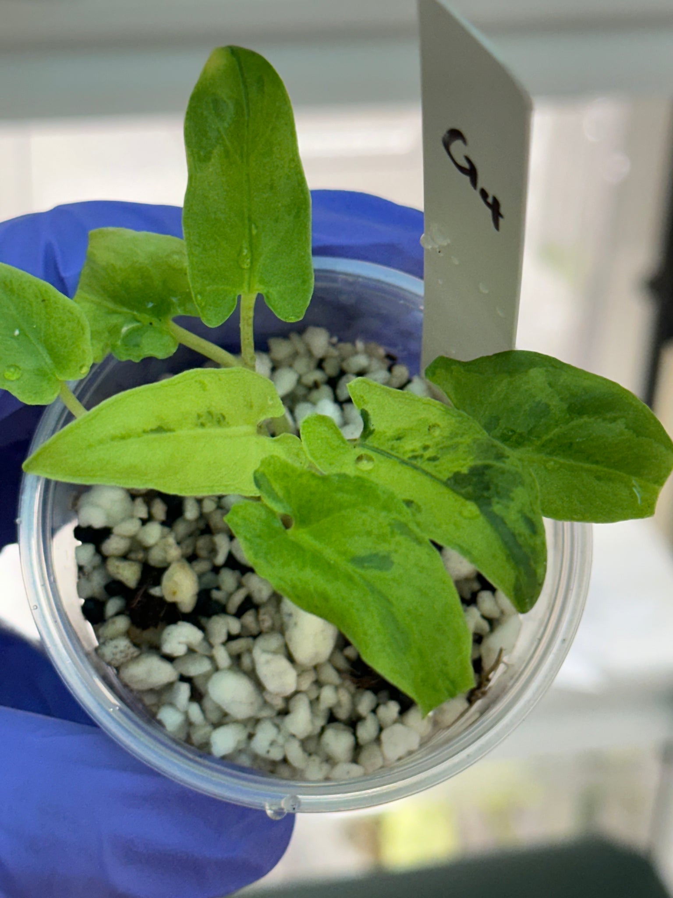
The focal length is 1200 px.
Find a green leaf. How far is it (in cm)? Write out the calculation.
Position in the image: (174, 436)
Opposite edges: (23, 465), (282, 411)
Size in the image = √((282 − 23)² + (465 − 411)²) = 265 px
True size ≈ 3.6 cm
Distance = focal length × true size ÷ size in the image = 1200 × 3.6 ÷ 265 = 16.3 cm
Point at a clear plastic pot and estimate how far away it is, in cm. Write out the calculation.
Position in the image: (127, 717)
Opposite edges: (24, 483), (554, 676)
Size in the image = √((554 − 24)² + (676 − 483)²) = 564 px
True size ≈ 9.7 cm
Distance = focal length × true size ÷ size in the image = 1200 × 9.7 ÷ 564 = 20.6 cm
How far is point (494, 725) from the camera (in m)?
0.20
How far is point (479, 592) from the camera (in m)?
0.21
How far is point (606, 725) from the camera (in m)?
0.26
